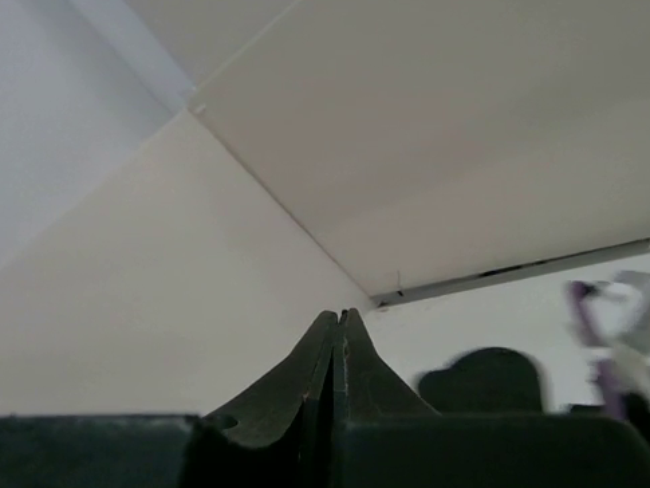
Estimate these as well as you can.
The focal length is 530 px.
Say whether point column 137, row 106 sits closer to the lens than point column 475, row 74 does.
nope
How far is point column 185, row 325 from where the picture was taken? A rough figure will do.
~937 millimetres
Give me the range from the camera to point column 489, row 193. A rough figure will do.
~845 millimetres
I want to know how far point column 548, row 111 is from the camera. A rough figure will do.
~704 millimetres
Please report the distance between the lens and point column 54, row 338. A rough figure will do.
~811 millimetres
